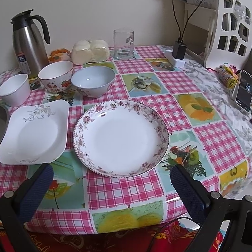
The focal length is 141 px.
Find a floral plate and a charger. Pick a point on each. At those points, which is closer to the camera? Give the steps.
Floral plate: pixel (121, 139), depth ≈ 27.8 cm
Charger: pixel (179, 52), depth ≈ 44.9 cm
Comparison: 27.8 < 44.9
Closer to the camera: floral plate
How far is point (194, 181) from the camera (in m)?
0.075
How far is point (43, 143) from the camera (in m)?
0.276
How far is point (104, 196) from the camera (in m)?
0.206
